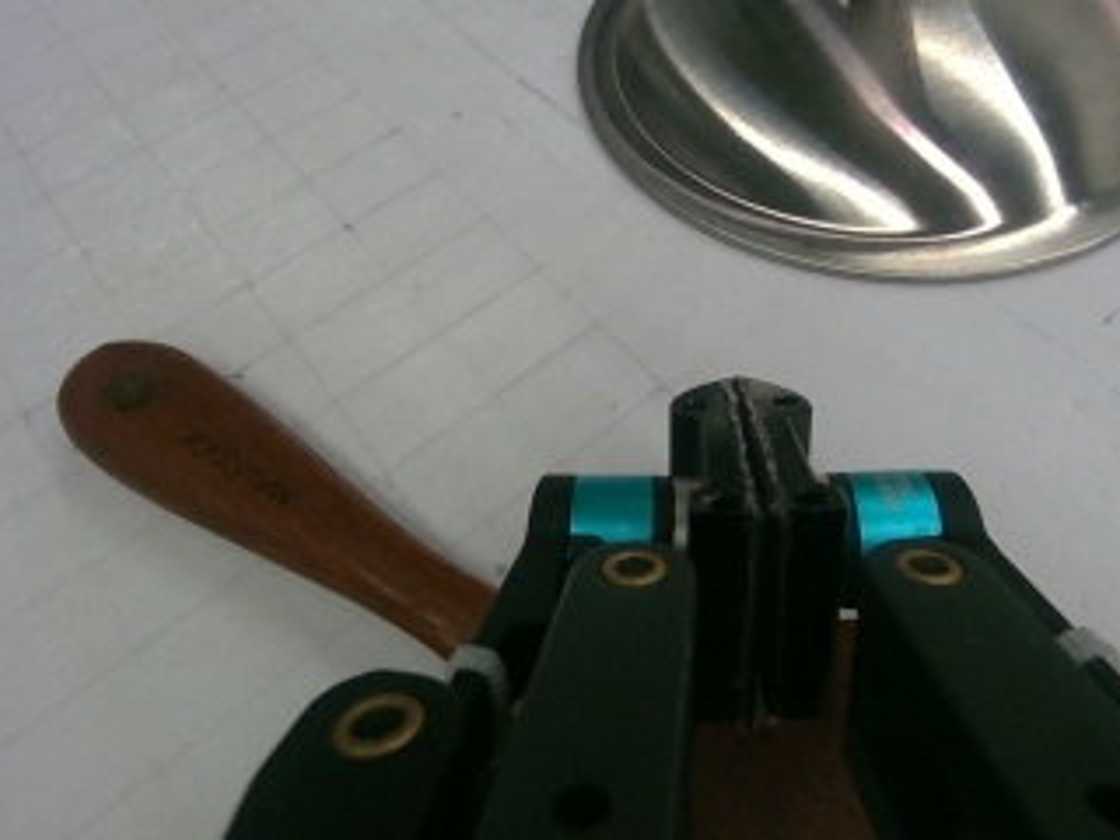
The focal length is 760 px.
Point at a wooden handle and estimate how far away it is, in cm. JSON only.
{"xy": [166, 428], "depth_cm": 12.5}
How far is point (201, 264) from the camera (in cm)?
16.2
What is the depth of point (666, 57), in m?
0.18
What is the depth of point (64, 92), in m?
0.20
